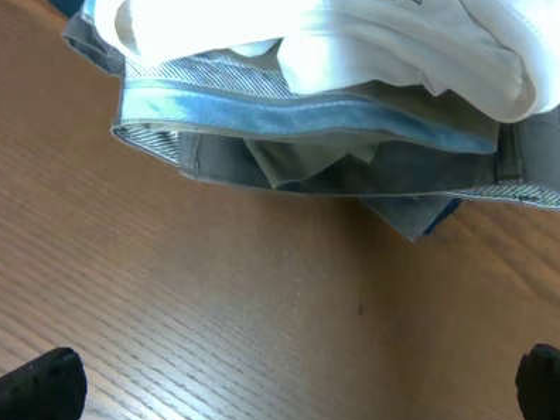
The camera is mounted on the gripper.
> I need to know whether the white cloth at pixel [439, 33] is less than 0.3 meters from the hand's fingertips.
yes
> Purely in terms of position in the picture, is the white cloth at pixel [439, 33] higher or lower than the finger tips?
higher
